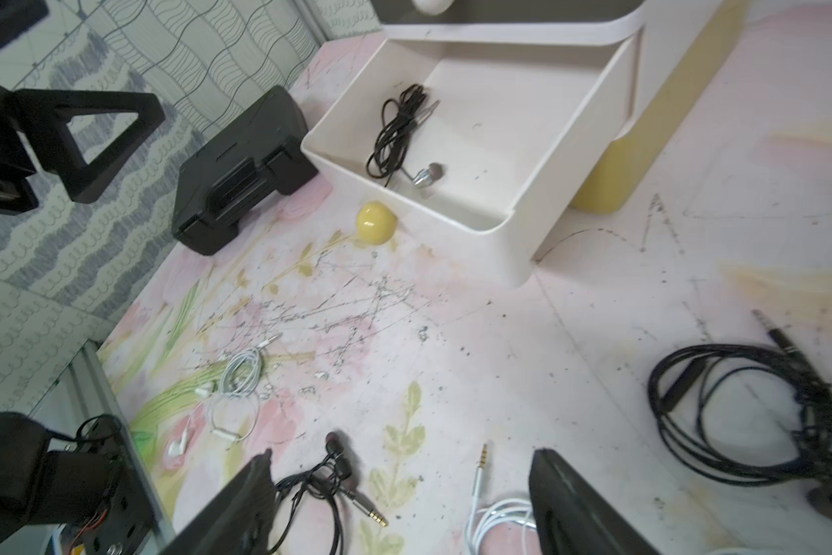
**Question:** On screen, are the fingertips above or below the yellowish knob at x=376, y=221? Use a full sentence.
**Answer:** The fingertips appear below the yellowish knob at x=376, y=221 in the image.

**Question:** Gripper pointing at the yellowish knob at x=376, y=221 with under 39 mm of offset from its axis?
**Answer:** Yep.

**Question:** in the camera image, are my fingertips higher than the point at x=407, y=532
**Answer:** Yep.

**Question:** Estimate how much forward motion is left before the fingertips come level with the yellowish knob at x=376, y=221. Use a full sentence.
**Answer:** The approach depth from the fingertips to the yellowish knob at x=376, y=221 is about 6.1 in.

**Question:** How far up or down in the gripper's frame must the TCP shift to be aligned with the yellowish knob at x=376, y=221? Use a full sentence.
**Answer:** For the arm to point straight at the yellowish knob at x=376, y=221, its up/down shift in the tool frame is 0.8 in up.

